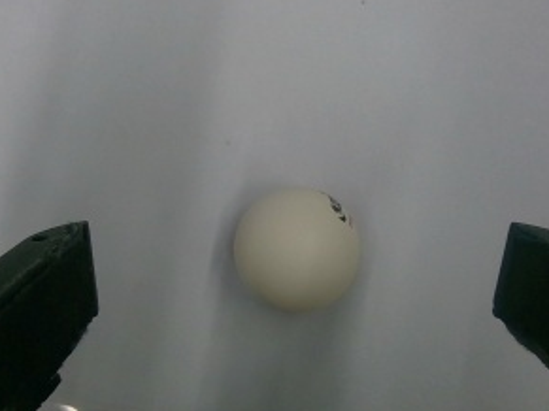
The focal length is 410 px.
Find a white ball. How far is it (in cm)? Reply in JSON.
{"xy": [295, 242], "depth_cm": 11.9}
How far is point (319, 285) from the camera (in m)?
0.122
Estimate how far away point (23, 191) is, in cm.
16.3
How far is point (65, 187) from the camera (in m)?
0.162
